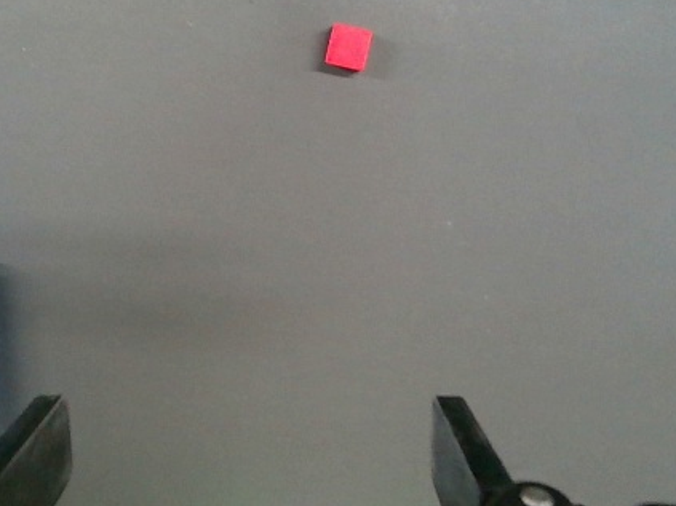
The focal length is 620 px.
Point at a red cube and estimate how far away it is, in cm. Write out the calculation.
Pixel: (349, 48)
Edges: (342, 71), (353, 26)
Apparent span = √((353 - 342)² + (71 - 26)²) = 46 px
Actual span ≈ 4.0 cm
Distance from the camera = focal length × actual span / apparent span = 620 × 4.0 / 46 = 53.9 cm
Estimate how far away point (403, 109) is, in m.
0.591
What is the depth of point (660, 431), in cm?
63.9
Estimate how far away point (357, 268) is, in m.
0.628
